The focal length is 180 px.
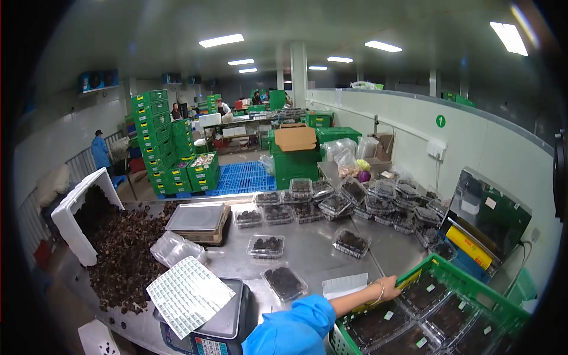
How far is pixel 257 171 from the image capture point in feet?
11.49

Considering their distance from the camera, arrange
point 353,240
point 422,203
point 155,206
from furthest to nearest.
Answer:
1. point 155,206
2. point 422,203
3. point 353,240

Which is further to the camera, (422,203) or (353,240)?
(422,203)

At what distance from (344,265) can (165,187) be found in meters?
3.05

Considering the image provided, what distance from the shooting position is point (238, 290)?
0.51m

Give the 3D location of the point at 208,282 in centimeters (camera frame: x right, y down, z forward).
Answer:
(-30.2, 39.1, 52.8)

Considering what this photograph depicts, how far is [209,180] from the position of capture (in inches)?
108.56

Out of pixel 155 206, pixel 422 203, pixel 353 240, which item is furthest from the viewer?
pixel 155 206

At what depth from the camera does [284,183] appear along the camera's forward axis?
2667 millimetres

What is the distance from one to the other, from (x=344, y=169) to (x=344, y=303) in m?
1.30

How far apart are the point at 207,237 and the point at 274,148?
5.721 ft

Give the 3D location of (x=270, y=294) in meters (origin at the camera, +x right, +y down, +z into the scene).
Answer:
(-0.086, 0.491, 0.633)

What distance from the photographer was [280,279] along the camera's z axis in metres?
0.65

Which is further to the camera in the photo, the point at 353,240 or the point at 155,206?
the point at 155,206

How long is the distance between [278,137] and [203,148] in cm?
391.1

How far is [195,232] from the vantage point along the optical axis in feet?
2.76

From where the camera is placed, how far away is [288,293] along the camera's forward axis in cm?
59.2

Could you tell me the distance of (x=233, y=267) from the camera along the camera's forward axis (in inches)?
29.91

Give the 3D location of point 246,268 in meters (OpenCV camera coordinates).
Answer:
(-0.209, 0.438, 0.755)

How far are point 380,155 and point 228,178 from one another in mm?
2608

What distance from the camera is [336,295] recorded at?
1.972 ft

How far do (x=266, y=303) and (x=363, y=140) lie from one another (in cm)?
183.4
